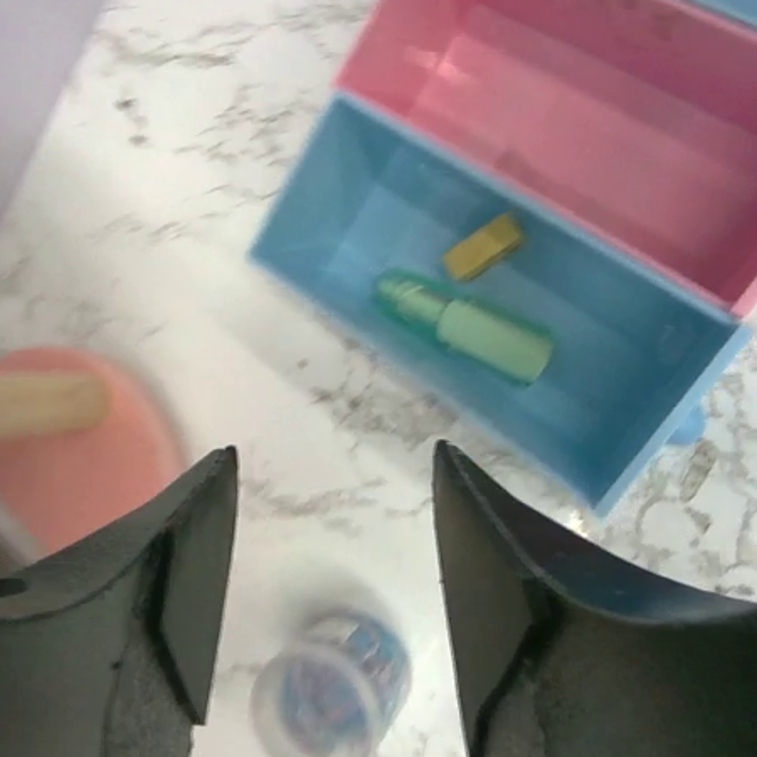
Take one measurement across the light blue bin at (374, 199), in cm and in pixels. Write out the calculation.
True size ≈ 16.8 cm
Opposite edges: (305, 152), (677, 425)
Size in pixels = √((677 - 305)² + (425 - 152)²) = 461 px
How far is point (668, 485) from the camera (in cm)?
27.2
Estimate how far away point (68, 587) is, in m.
0.07
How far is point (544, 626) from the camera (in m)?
0.07
